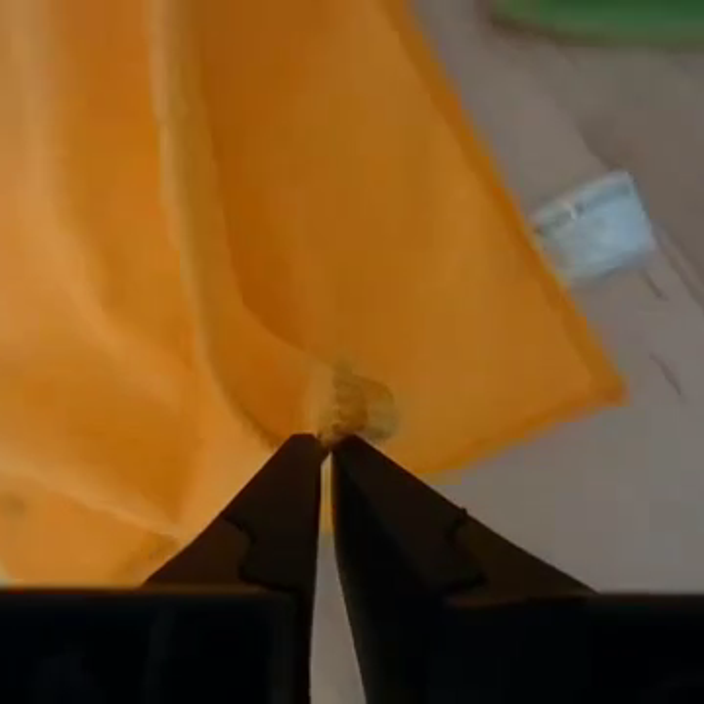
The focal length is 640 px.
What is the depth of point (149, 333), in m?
0.185
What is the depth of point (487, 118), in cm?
16.5
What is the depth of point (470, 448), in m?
0.172
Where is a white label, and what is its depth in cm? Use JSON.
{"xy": [593, 223], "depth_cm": 16.0}
